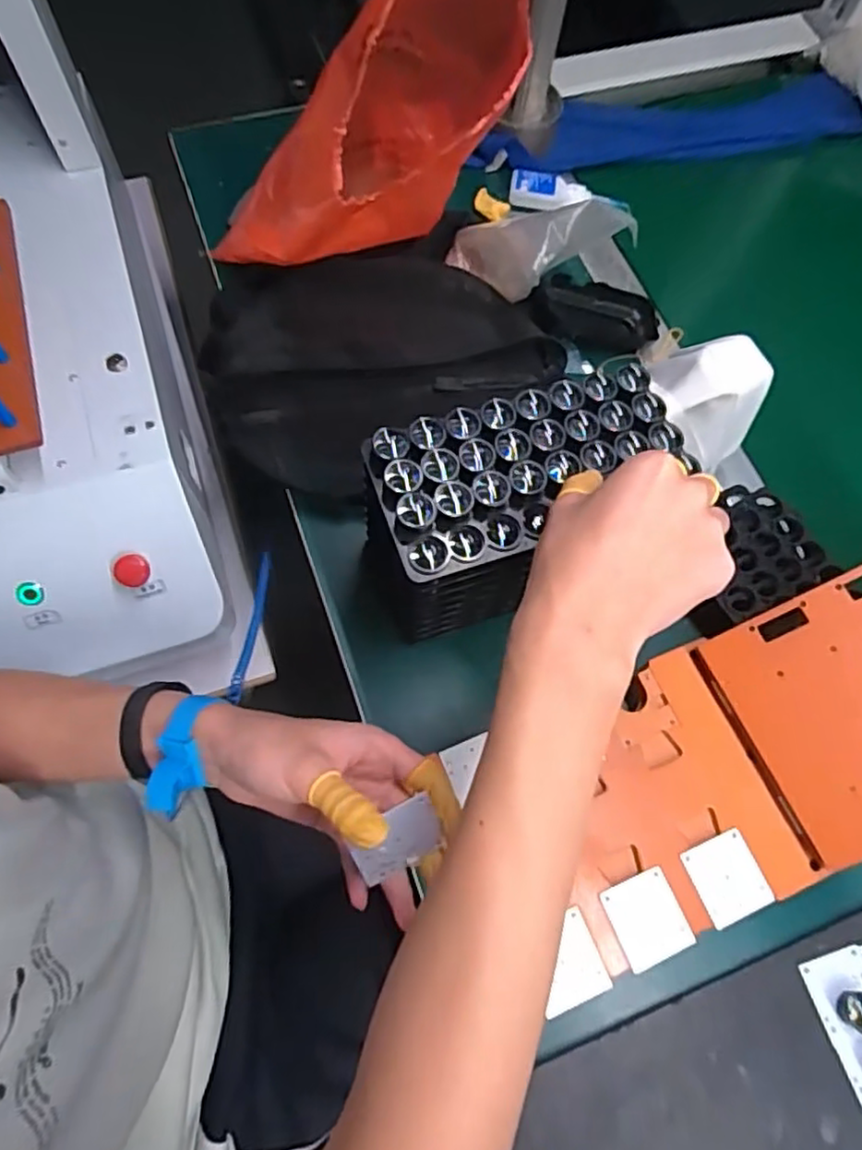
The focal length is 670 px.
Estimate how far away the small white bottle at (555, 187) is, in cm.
67.9
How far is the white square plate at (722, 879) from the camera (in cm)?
43.0
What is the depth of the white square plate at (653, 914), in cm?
42.0
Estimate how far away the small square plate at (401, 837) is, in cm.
34.6
